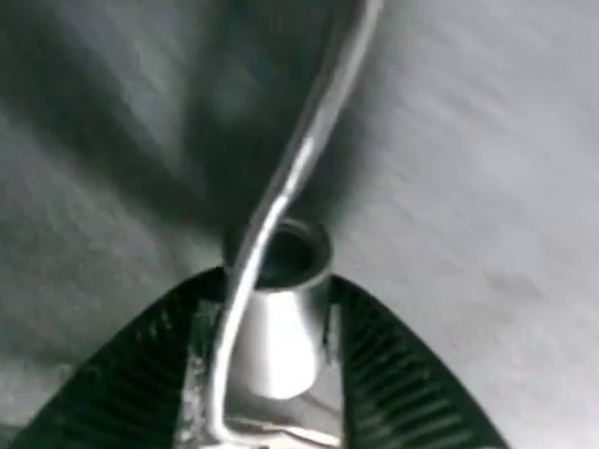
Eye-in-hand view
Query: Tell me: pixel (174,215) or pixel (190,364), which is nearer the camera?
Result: Pixel (190,364).
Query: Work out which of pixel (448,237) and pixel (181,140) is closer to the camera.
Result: Pixel (181,140).
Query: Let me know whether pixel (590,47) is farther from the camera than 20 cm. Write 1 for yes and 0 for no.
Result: 0
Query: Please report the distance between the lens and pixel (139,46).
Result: 10.2 cm.
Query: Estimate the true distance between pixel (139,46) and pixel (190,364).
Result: 5.5 cm.
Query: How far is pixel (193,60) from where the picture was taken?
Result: 10.3 cm.
